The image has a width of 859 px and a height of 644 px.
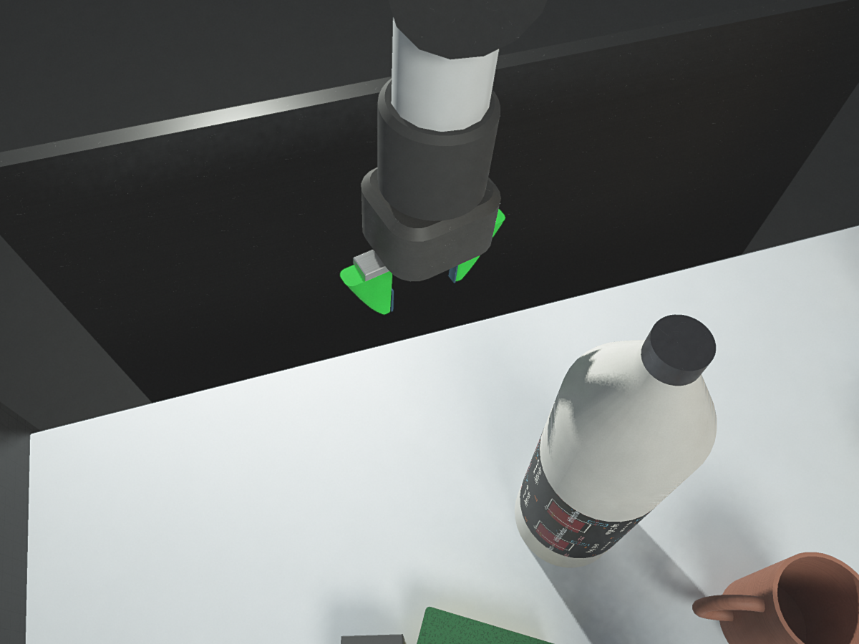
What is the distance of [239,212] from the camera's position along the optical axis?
30.08 inches

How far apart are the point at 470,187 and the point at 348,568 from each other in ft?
1.22

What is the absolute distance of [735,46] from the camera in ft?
2.51

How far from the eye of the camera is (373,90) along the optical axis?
0.68m

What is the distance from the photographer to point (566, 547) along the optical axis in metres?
0.49

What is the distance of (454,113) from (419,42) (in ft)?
0.14

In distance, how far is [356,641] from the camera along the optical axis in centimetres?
48.0

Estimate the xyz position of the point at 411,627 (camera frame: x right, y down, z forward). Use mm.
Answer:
(-15, 245, 527)

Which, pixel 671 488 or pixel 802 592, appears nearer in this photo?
pixel 671 488

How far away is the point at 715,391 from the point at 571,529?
0.26 meters

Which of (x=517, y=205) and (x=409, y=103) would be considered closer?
(x=409, y=103)

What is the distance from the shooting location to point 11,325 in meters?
1.51

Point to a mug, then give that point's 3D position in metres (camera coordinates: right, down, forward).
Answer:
[803,602], at (0.296, 0.222, 0.521)

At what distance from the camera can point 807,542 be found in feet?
1.84

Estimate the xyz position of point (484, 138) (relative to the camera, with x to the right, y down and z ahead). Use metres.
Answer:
(0.024, -0.080, 0.287)

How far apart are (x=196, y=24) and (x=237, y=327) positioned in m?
1.53

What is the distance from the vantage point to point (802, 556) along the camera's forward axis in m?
0.46

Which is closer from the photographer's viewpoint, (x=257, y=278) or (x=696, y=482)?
(x=696, y=482)
